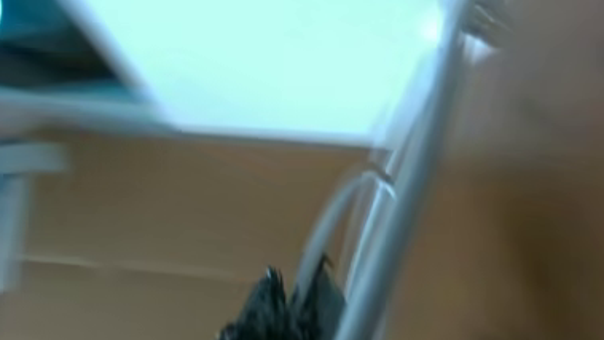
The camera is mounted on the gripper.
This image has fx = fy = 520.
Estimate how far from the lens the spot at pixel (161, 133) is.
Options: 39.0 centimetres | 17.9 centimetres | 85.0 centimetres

85.0 centimetres

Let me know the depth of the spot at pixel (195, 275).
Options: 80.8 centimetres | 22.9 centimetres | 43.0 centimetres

80.8 centimetres

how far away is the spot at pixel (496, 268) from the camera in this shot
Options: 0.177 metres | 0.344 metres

0.344 metres

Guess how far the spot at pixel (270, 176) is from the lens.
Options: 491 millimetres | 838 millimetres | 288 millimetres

838 millimetres

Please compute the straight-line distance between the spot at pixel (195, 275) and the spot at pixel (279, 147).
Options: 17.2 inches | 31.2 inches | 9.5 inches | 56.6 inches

9.5 inches

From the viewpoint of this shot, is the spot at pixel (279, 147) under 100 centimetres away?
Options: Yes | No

Yes

